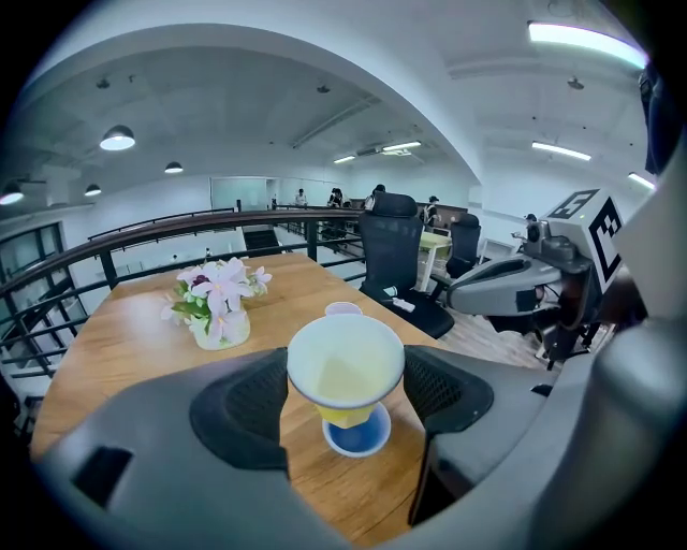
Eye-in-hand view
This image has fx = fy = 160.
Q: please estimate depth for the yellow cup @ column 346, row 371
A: ~8.5 centimeters.
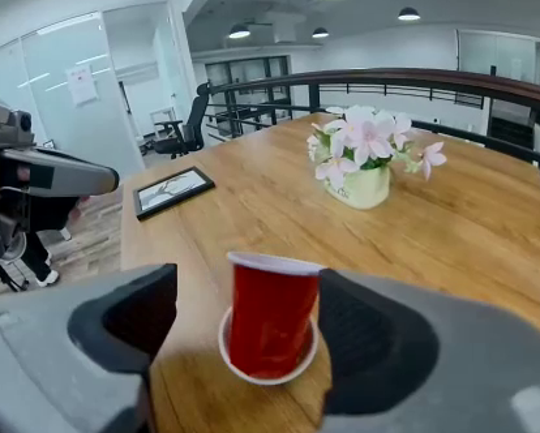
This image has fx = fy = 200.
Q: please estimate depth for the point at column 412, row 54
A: ~341.1 centimeters.
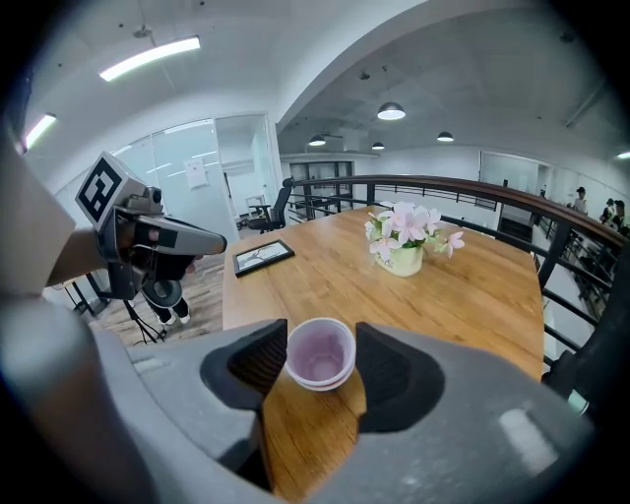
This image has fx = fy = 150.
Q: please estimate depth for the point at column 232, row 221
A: ~257.2 centimeters.
